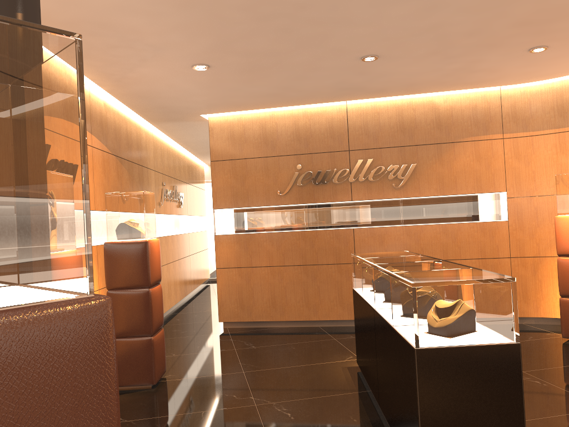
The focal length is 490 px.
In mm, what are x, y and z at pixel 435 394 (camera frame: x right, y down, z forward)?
(863, 1031, 2808)

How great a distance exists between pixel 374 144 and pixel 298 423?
441 cm

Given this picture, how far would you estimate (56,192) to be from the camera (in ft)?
2.94

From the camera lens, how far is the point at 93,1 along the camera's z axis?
3.65m

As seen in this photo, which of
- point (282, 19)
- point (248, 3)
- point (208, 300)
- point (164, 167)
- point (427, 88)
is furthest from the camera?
point (208, 300)

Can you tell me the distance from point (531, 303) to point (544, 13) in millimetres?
4048

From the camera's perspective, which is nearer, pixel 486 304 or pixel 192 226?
pixel 486 304

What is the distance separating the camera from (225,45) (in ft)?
15.3

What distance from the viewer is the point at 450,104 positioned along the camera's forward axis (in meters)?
7.02

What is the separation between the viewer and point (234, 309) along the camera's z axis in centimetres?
759

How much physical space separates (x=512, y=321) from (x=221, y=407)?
2643mm

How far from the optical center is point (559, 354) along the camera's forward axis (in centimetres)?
538

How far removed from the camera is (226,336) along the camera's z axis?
7.08m

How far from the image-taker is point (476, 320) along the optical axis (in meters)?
2.82

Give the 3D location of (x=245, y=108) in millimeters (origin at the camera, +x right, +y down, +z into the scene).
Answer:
(-583, -1558, 7330)

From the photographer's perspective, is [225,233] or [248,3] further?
[225,233]

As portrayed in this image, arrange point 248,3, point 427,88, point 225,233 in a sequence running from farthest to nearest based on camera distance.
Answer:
point 225,233 → point 427,88 → point 248,3

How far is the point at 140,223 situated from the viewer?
5012 mm

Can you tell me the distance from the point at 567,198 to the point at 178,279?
23.0 ft

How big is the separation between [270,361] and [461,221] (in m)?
3.37

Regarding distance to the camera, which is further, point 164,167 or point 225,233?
point 164,167

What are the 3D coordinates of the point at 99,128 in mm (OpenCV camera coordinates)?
(-2252, -1036, 5987)

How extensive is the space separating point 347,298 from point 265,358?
1.89m
